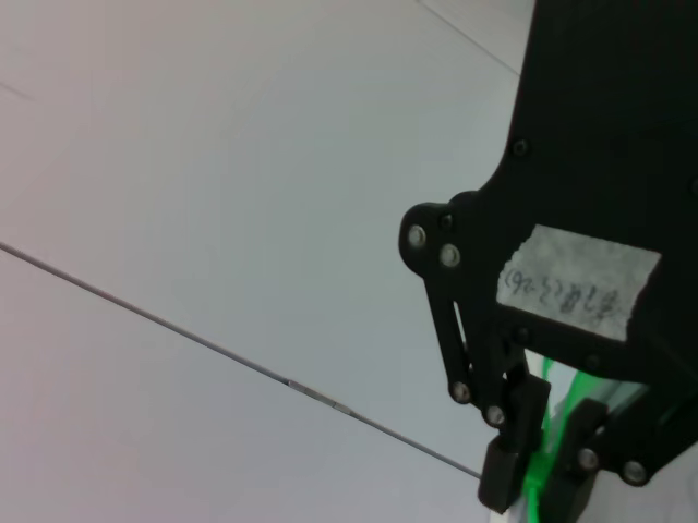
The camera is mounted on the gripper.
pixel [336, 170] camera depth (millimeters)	496
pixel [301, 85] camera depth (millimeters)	511
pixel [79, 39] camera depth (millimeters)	429
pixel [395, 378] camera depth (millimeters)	453
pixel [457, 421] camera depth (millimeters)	466
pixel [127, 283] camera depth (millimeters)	386
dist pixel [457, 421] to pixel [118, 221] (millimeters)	262
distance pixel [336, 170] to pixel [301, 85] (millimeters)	74
